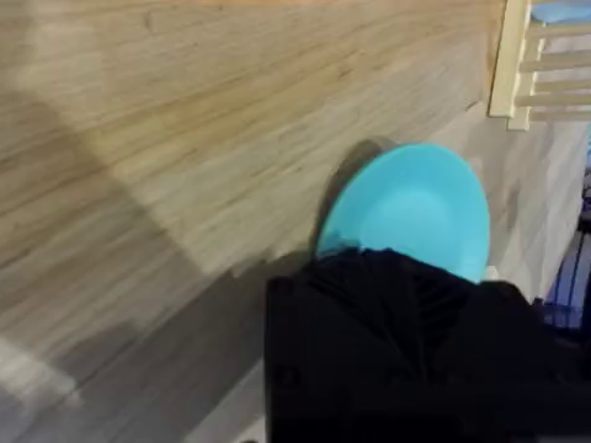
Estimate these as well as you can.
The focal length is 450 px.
1. is the surface at (445,142) nearer to camera compared to the teal-blue plate seen at (414,211)
Answer yes or no.
no
2. What's the depth to the dish rack seen at (560,68)? Answer in a sentence.
The dish rack seen at (560,68) appears at a camera distance of 36.0 cm.
3. depth from camera for the surface at (85,401)
Answer in a sentence.
In camera coordinates, the surface at (85,401) has a depth of 11.8 cm.
4. So how far away from us is the surface at (96,353) in this picture? Answer in a sentence.
The image puts the surface at (96,353) at a depth of 11.9 cm.
